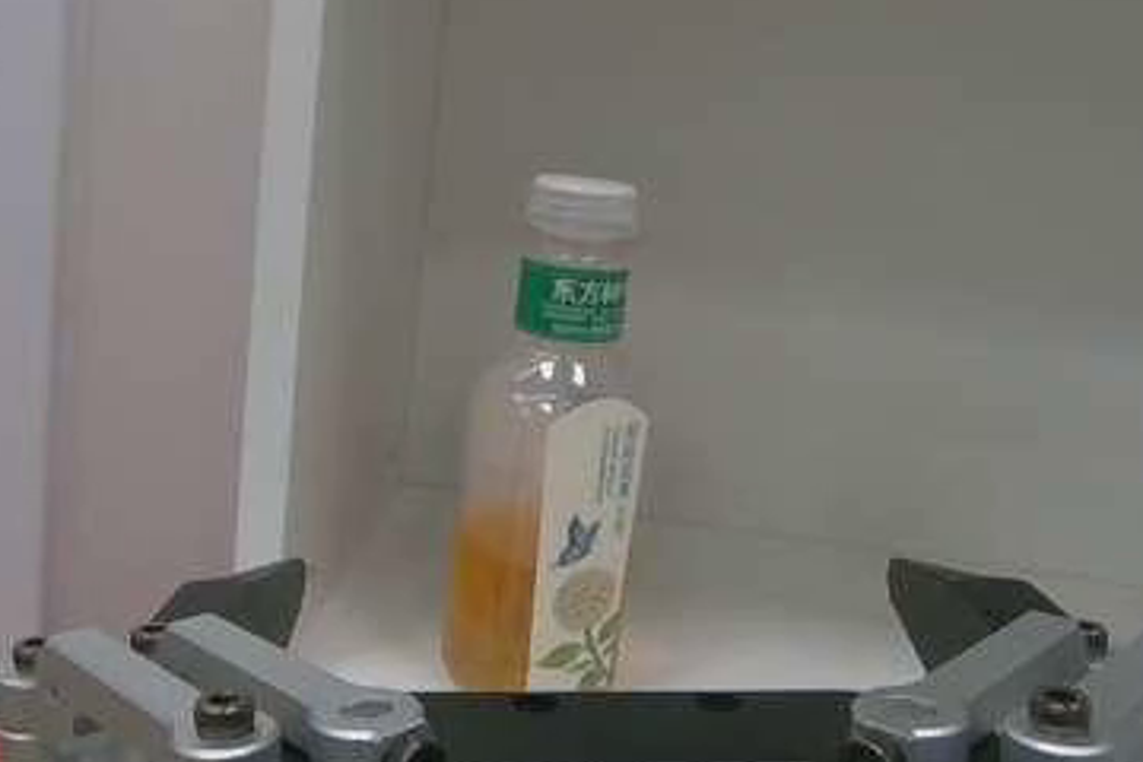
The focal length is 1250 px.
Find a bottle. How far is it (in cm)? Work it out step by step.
Position in the image: (550, 481)
Endpoints: (470, 426), (646, 450)
Apparent span = √((646 - 470)² + (450 - 426)²) = 178 px
Real span ≈ 6.6 cm
Depth = focal length × real span / apparent span = 1250 × 6.6 / 178 = 46.3 cm
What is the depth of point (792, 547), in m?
0.676
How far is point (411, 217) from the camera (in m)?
0.643
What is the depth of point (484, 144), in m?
0.668
